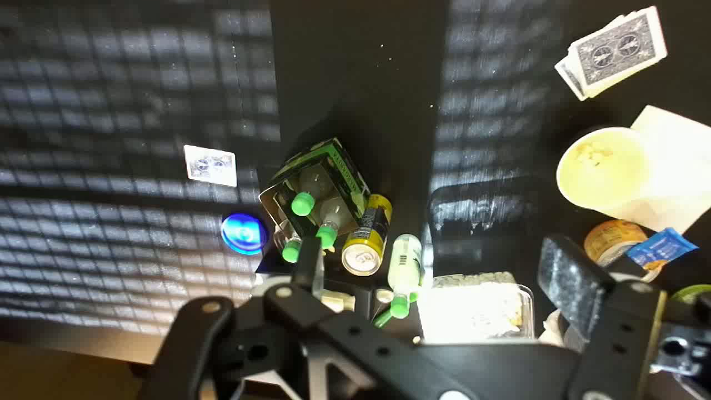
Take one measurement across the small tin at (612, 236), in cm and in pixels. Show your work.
True size: about 5.6 cm
Endpoints: (603, 222), (623, 253)
Size in the image = sqrt((623 - 603)^2 + (253 - 222)^2) = 37 px
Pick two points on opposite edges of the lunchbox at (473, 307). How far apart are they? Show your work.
True size: about 19.3 cm
Endpoints: (419, 310), (533, 304)
Size in the image = sqrt((533 - 419)^2 + (310 - 304)^2) = 114 px
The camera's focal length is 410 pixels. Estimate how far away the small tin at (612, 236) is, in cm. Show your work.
Depth = focal length * true size / size in the image = 410 * 5.6 / 37 = 62.1 cm
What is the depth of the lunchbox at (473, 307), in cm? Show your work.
Depth = focal length * true size / size in the image = 410 * 19.3 / 114 = 69.4 cm
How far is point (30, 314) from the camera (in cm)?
103.8
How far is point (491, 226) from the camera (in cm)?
67.0
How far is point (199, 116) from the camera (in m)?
0.652
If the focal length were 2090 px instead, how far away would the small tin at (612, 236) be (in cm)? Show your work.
Depth = focal length * true size / size in the image = 2090 * 5.6 / 37 = 316.3 cm
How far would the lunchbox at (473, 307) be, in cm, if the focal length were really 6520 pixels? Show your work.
Depth = focal length * true size / size in the image = 6520 * 19.3 / 114 = 1103.8 cm
